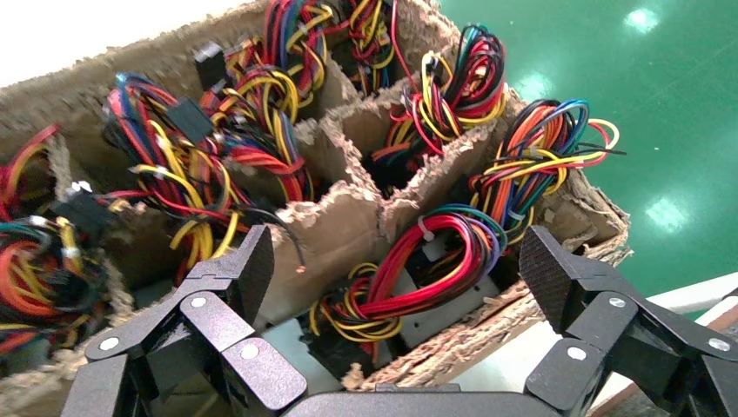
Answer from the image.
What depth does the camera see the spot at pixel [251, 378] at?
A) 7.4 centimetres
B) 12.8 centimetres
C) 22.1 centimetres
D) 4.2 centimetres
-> A)
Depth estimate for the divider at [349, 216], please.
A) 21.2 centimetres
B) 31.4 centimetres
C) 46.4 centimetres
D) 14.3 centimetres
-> A)
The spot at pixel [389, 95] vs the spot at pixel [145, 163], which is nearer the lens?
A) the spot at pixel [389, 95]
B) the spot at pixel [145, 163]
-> B)
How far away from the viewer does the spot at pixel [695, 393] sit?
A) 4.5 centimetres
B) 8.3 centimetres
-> B)
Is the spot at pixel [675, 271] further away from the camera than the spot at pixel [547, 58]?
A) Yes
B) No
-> B)
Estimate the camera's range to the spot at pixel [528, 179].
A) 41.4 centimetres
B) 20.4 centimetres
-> B)
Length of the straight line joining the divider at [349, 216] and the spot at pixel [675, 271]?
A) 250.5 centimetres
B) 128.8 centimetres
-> B)
